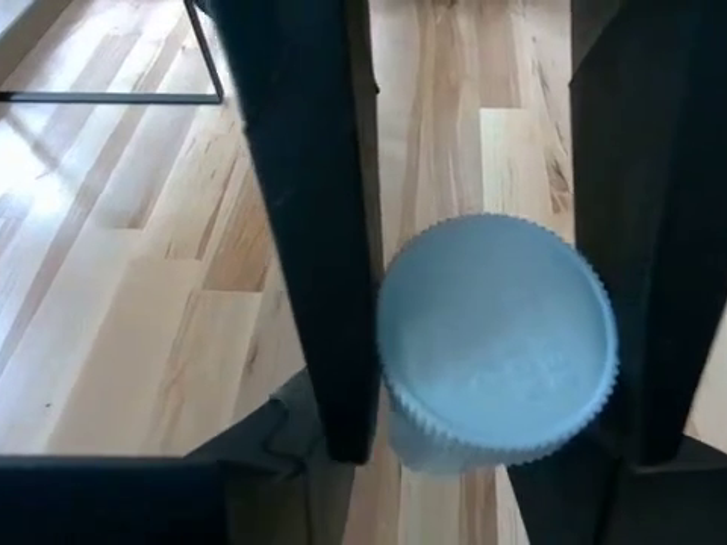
<question>Quick one: gripper-relative move to the white cap at (496, 320), all three components?</question>
<answer>0.1 in right, 1.2 in up, 1.7 in back</answer>
